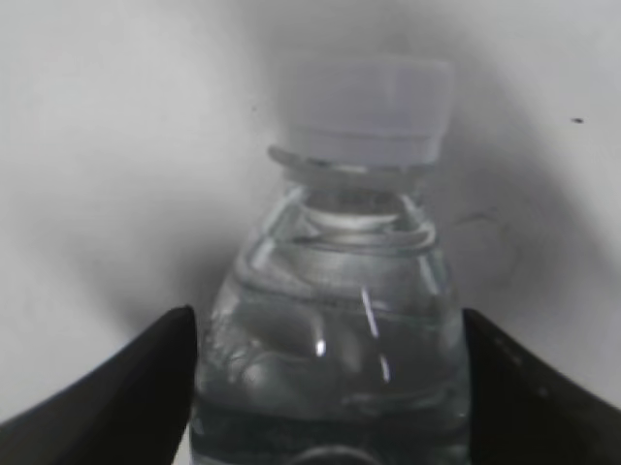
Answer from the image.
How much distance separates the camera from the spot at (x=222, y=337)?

approx. 113 mm

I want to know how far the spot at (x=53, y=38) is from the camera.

approx. 105 mm

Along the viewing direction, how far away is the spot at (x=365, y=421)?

approx. 101 mm

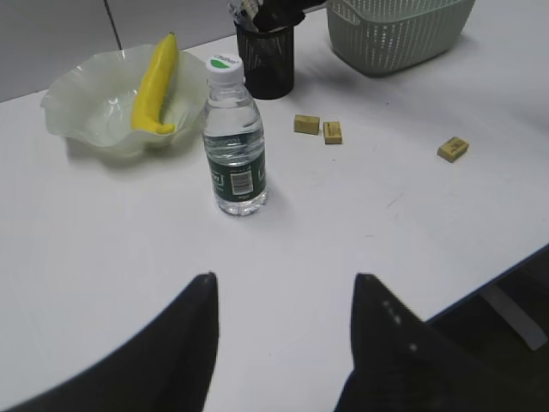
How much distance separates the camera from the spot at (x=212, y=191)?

approx. 487 mm

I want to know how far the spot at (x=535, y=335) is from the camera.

approx. 1059 mm

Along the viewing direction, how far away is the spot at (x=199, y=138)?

approx. 553 mm

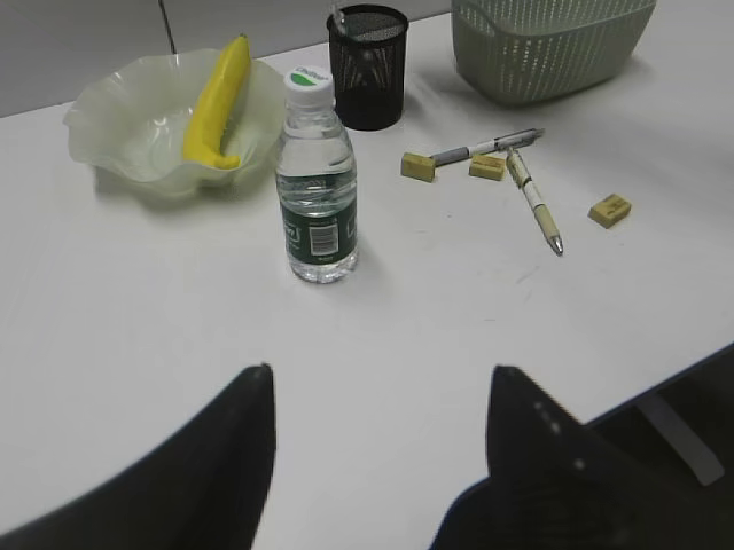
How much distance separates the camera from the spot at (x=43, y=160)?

approx. 572 mm

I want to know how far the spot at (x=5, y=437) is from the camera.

approx. 371 mm

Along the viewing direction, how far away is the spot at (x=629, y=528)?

approx. 65 mm

